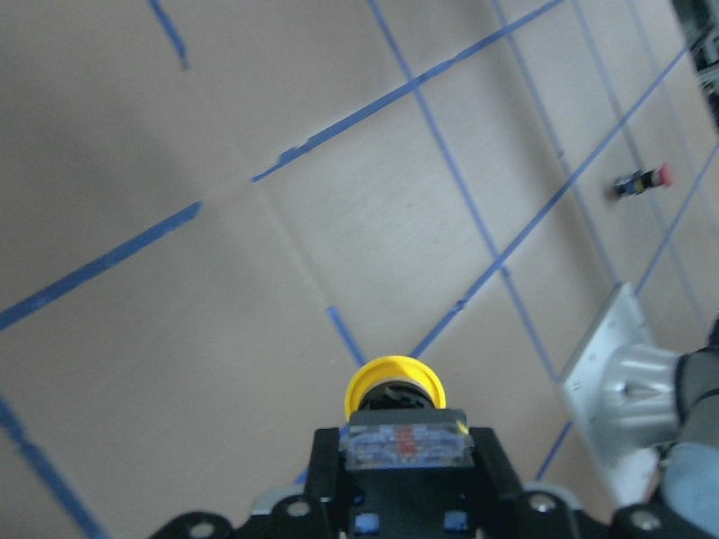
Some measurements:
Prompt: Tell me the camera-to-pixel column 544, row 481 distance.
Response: About 25.7 inches

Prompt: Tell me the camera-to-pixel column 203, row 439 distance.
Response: About 15.6 inches

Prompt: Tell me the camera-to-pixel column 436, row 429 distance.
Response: About 5.8 inches

